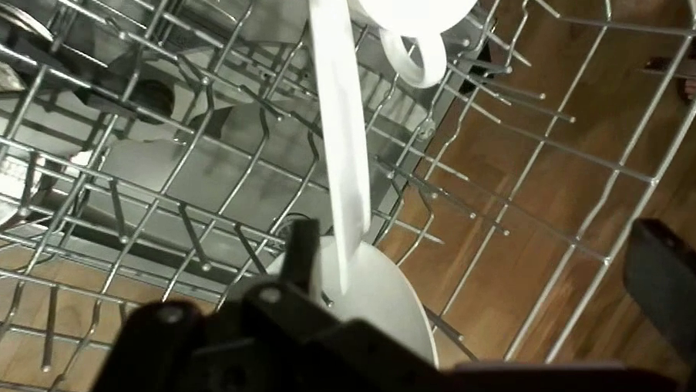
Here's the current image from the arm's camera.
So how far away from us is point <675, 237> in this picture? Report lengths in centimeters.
14.2 cm
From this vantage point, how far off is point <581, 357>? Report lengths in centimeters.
159.9 cm
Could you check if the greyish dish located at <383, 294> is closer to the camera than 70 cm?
yes
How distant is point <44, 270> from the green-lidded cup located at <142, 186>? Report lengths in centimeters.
no green-lidded cup in this image
